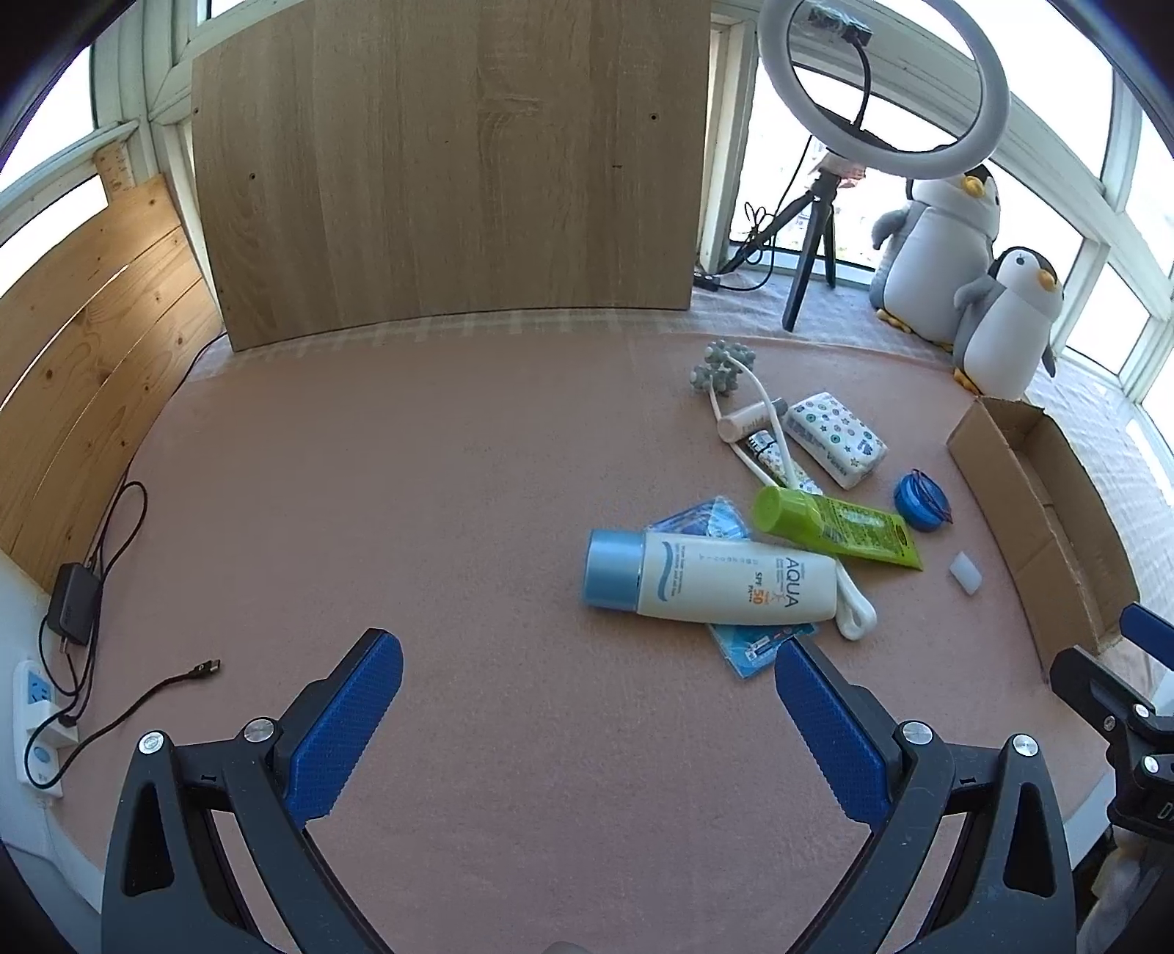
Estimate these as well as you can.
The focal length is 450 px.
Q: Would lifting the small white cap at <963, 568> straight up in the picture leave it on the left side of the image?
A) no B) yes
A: A
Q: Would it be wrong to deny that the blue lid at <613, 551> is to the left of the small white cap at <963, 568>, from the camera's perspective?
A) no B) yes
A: B
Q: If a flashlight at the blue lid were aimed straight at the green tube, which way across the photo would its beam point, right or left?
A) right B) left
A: A
